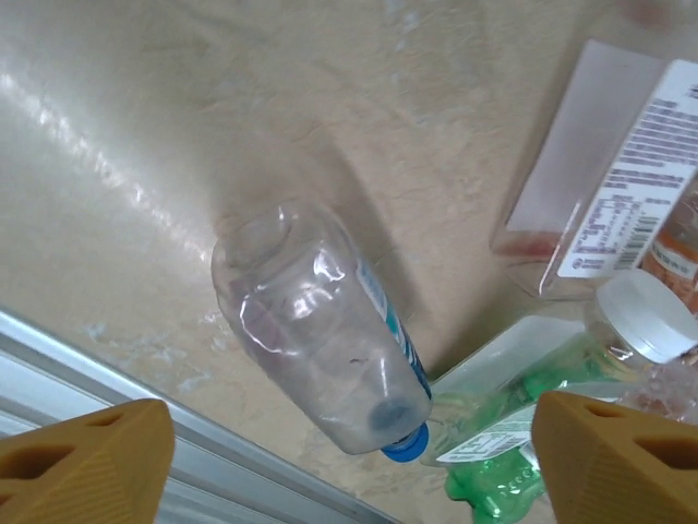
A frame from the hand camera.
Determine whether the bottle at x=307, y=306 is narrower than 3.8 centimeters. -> Nope
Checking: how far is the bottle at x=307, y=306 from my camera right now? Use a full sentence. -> Along the camera's viewing axis, the bottle at x=307, y=306 is 15.2 centimeters out.
